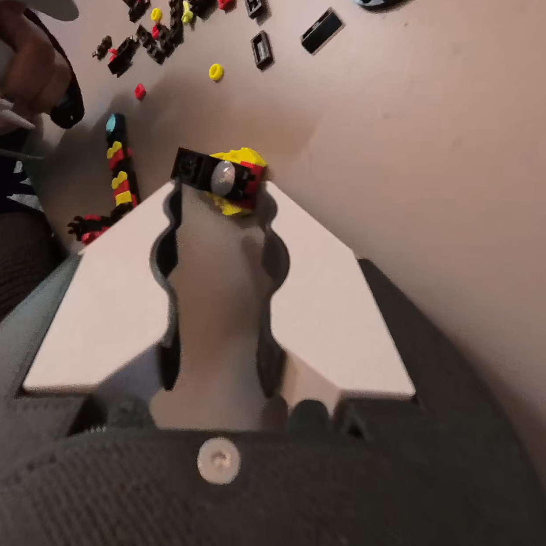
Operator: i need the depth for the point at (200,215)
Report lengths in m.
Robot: 0.180 m.
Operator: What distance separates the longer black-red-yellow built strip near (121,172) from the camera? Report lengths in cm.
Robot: 21.0 cm.
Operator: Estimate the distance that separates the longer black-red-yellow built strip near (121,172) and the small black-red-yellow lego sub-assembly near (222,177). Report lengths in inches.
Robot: 4.0 in.
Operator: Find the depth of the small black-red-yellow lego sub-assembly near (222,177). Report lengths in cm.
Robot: 14.7 cm.
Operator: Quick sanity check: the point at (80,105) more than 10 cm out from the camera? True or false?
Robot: True.
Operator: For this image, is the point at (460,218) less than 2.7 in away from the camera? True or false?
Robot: False.
